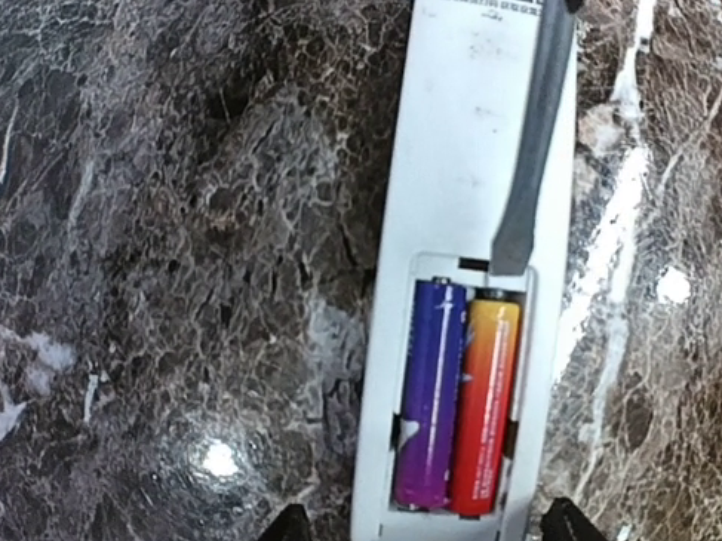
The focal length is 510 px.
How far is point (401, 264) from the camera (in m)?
0.091
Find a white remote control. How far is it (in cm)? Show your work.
Location: (475, 122)
Edge pixels: (383, 221), (567, 242)
Size in pixels = √((567 - 383)² + (242 - 221)²) = 185 px
True size ≈ 3.5 cm
Depth = focal length · true size / size in pixels = 510 · 3.5 / 185 = 9.6 cm
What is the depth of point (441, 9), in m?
0.094
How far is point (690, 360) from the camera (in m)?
0.115
